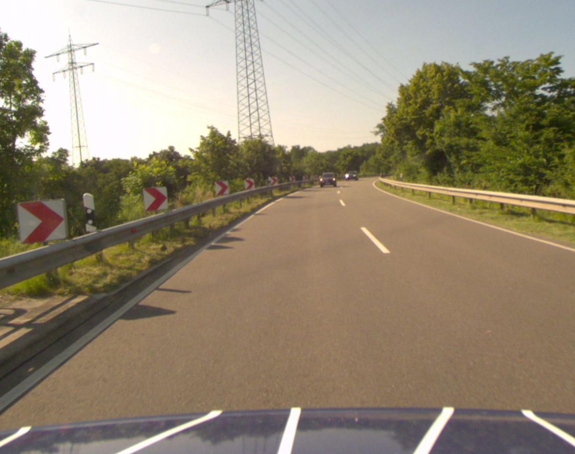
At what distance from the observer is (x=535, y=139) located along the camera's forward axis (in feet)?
64.7

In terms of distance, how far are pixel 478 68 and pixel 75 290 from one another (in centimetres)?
2260

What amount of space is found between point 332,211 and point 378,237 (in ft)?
22.2

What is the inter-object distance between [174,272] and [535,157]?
16867 mm

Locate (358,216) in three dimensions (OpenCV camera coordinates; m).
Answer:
(2.53, -0.41, 15.66)

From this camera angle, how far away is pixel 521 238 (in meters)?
9.91

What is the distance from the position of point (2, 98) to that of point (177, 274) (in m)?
9.88

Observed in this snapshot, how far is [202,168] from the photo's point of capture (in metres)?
28.9

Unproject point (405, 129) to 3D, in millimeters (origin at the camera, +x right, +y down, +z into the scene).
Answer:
(9158, -7480, 33888)

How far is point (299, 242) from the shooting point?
34.2 ft

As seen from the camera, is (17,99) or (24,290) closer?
(24,290)

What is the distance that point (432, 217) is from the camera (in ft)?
47.6

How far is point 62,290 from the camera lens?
6076 mm

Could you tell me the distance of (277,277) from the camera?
7.45 m

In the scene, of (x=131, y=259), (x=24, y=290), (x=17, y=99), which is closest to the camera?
(x=24, y=290)

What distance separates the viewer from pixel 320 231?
39.8 ft

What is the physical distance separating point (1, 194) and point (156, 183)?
6.66 meters

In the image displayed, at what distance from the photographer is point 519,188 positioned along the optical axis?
17.4 metres

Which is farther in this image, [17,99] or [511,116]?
[511,116]

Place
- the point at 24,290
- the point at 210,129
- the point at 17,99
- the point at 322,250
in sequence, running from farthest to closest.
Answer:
1. the point at 210,129
2. the point at 17,99
3. the point at 322,250
4. the point at 24,290

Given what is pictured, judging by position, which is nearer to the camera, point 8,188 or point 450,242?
point 450,242

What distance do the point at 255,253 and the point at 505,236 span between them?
5712 mm

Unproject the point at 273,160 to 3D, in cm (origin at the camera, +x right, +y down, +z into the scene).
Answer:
(-127, -701, 4653)
